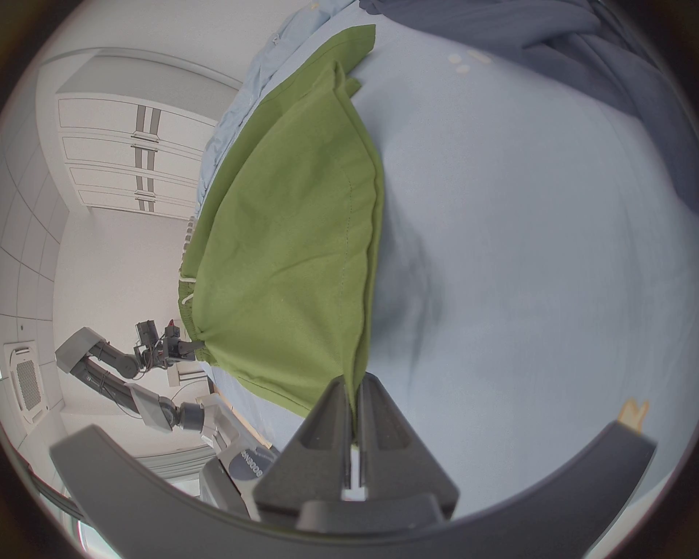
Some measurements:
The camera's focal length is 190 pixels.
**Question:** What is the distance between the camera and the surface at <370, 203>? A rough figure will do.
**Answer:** about 11 cm

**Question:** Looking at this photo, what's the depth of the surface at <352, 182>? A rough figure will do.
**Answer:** about 11 cm

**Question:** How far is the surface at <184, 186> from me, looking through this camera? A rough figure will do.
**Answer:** about 133 cm

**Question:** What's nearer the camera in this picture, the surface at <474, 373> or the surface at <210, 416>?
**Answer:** the surface at <474, 373>

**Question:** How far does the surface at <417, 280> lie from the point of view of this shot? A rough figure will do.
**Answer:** about 10 cm

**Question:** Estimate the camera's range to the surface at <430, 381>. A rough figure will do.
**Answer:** about 9 cm

